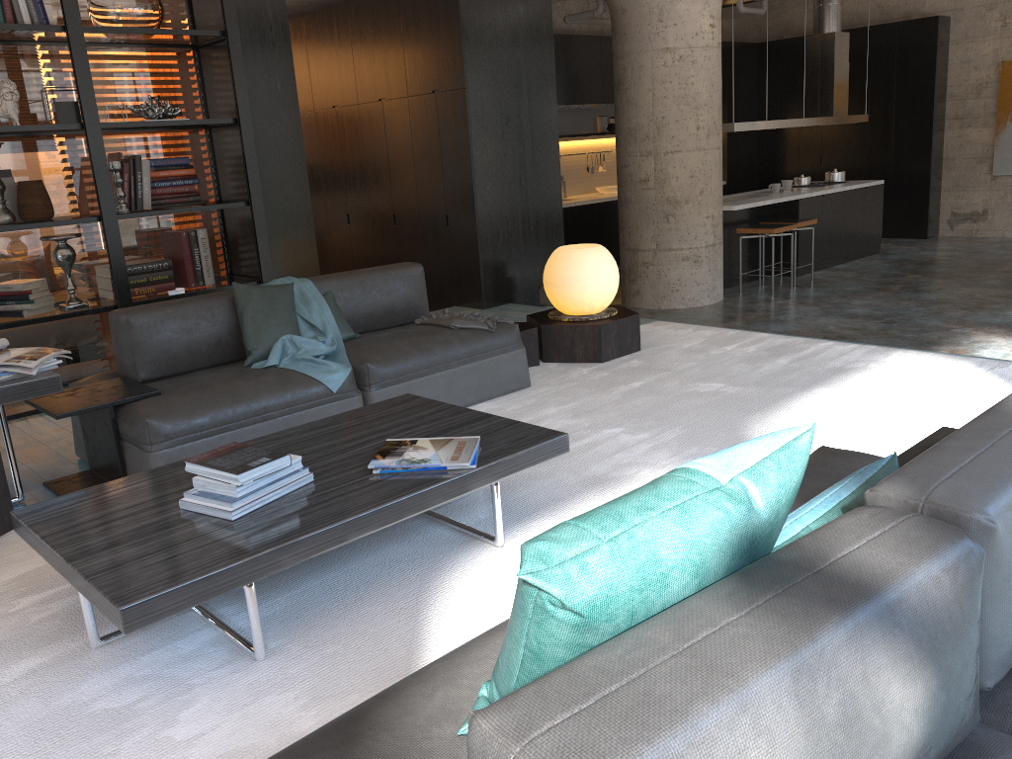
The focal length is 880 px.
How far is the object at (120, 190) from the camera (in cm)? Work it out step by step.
Endpoints: (118, 160), (120, 213)
Physical size ≈ 31.3 cm
Size in pixels = √((120 - 118)² + (213 - 160)²) = 53 px
Depth = focal length · physical size / size in pixels = 880 · 31.3 / 53 = 519.7 cm
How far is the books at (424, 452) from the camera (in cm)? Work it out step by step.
Endpoints: (375, 455), (478, 452)
Physical size ≈ 33.3 cm
Size in pixels = √((478 - 375)² + (455 - 452)²) = 103 px
Depth = focal length · physical size / size in pixels = 880 · 33.3 / 103 = 284.5 cm
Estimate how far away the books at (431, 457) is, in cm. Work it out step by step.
Endpoints: (372, 458), (478, 452)
Physical size ≈ 34.2 cm
Size in pixels = √((478 - 372)² + (458 - 452)²) = 106 px
Depth = focal length · physical size / size in pixels = 880 · 34.2 / 106 = 283.9 cm
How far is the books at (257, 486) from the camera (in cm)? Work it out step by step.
Endpoints: (186, 461), (305, 485)
Physical size ≈ 36.3 cm
Size in pixels = √((305 - 186)² + (485 - 461)²) = 121 px
Depth = focal length · physical size / size in pixels = 880 · 36.3 / 121 = 264.0 cm
